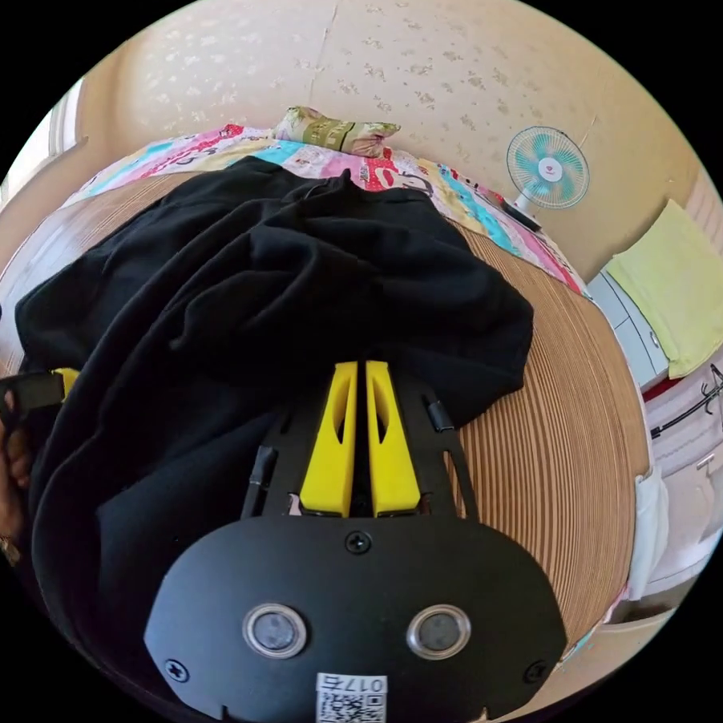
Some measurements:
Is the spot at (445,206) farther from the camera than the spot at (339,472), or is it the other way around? The spot at (445,206)
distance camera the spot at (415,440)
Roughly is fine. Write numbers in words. Seventy-six millimetres
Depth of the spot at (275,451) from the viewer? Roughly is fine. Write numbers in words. Seventy-one millimetres
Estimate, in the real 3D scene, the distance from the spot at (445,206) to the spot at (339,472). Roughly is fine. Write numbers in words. Five hundred ninety-eight millimetres
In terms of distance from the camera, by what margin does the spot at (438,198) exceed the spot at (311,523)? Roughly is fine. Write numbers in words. Four hundred twenty-three millimetres
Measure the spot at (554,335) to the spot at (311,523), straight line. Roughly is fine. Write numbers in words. Four hundred twenty-nine millimetres
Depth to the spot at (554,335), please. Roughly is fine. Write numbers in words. Two hundred ninety-six millimetres
